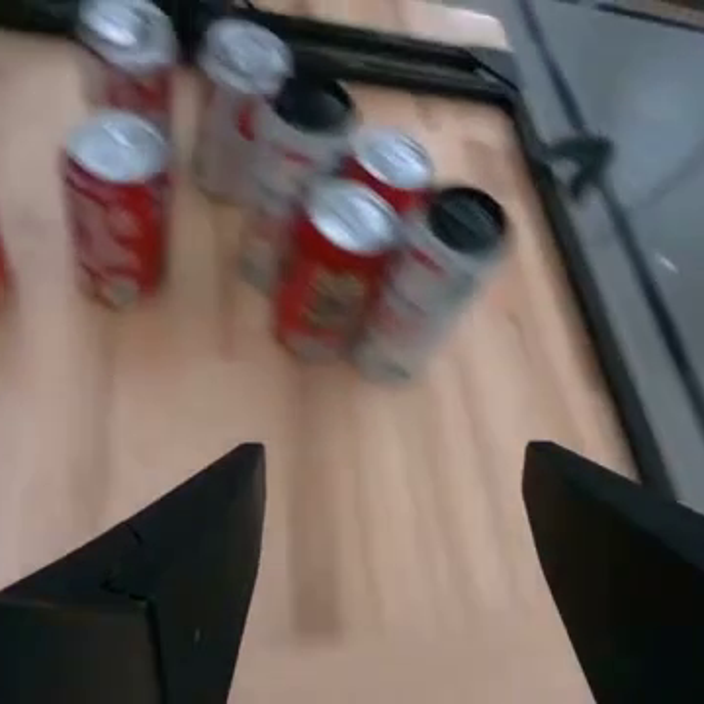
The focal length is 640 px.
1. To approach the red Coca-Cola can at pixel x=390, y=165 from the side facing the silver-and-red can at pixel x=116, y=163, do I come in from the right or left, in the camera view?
Left.
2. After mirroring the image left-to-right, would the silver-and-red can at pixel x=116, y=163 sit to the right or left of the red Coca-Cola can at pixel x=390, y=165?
Right.
